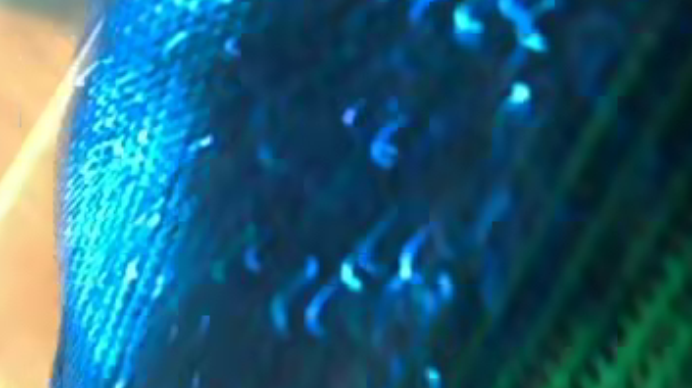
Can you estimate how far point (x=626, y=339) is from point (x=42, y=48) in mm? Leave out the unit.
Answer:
273
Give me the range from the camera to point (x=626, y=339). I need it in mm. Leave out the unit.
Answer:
63
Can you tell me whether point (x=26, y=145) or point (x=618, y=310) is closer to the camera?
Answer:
point (x=618, y=310)
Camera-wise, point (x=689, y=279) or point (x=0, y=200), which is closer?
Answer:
point (x=689, y=279)
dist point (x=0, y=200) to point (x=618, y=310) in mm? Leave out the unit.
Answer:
275
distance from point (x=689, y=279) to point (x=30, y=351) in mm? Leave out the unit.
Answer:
265
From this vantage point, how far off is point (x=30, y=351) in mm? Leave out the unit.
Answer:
259
